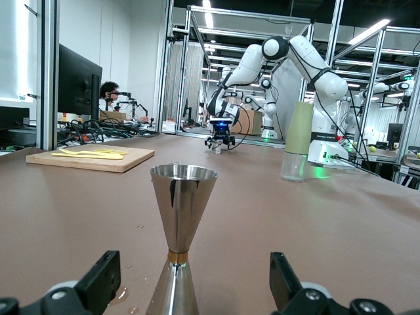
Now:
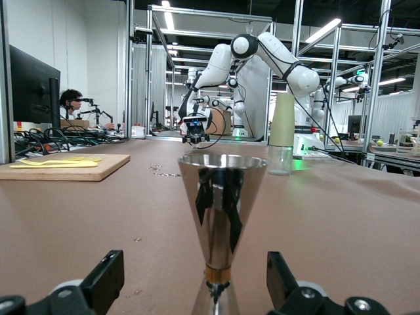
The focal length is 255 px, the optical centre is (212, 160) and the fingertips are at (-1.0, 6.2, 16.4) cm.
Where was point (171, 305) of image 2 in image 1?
[151, 279]
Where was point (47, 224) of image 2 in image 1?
[72, 206]
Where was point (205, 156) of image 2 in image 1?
[174, 167]
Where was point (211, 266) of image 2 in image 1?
[172, 250]
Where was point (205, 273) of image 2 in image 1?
[168, 256]
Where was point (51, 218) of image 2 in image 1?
[76, 201]
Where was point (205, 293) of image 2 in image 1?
[166, 270]
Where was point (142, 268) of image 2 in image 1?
[138, 249]
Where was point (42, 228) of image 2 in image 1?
[68, 209]
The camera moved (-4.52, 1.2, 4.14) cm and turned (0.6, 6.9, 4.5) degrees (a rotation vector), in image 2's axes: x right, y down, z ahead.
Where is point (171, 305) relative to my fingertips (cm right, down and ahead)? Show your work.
In image 1: (151, 279)
Lens distortion: small
Without the rotation = (151, 279) rotated by (-0.6, -6.9, -4.5) degrees = (127, 292)
Parallax in x = 127 - 171 = -44 px
Pixels from centre = 127 - 212 = -85 px
Depth = (focal length * move right - pixels from centre * move ahead) / parallax = (255 * (-4.52) - (-85) * 4.14) / (-44) = (-1152.6 - (-351.9)) / (-44) = -800.7 / (-44) = 18.2 cm
Right of the camera = (x - centre x) * depth / focal length = (171 - 212) * 18.2 / 255 = -2.9 cm
Down from the camera = (y - centre y) * depth / focal length = (305 - 160) * 18.2 / 255 = 10.3 cm
From the fingertips = (right, down, depth) - fingertips = (-2.9, 10.3, 18.2) - (-1.0, 6.2, 16.4) = (-1.9, 4.1, 1.8) cm
Between the fingers? no
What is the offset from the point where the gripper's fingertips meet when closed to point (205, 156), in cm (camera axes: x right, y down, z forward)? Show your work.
In image 1: (174, 167)
Lens distortion: small
Without the rotation = (174, 167) rotated by (-0.6, -6.9, -4.5) degrees = (143, 174)
Parallax in x = 143 - 205 = -62 px
Pixels from centre = 143 - 212 = -69 px
Depth = (focal length * move right - pixels from centre * move ahead) / parallax = (255 * (-4.52) - (-69) * 4.14) / (-62) = (-1152.6 - (-285.66)) / (-62) = -866.94 / (-62) = 14.0 cm
Right of the camera = (x - centre x) * depth / focal length = (205 - 212) * 14.0 / 255 = -0.4 cm
Down from the camera = (y - centre y) * depth / focal length = (156 - 160) * 14.0 / 255 = -0.2 cm
From the fingertips = (right, down, depth) - fingertips = (-0.4, -0.2, 14.0) - (-1.0, 6.2, 16.4) = (0.6, -6.4, -2.4) cm
Between the fingers? no
